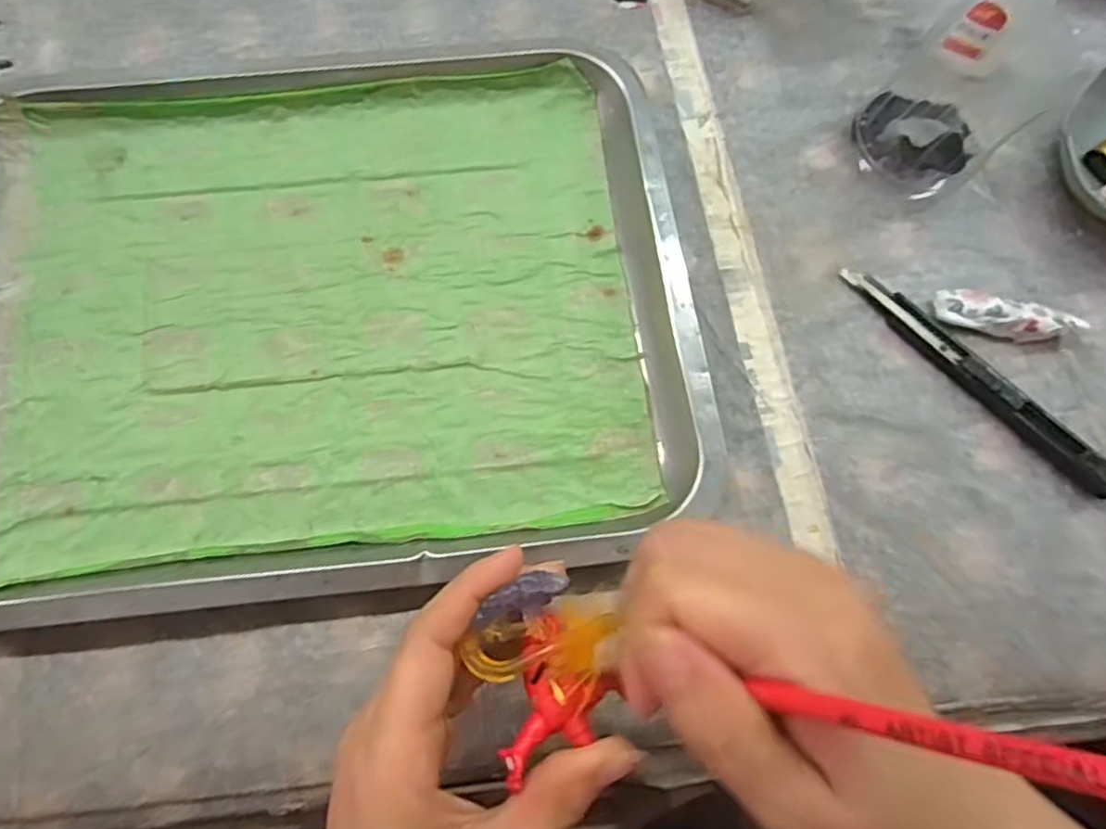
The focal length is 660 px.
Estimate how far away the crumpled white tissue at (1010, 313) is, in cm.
31.9
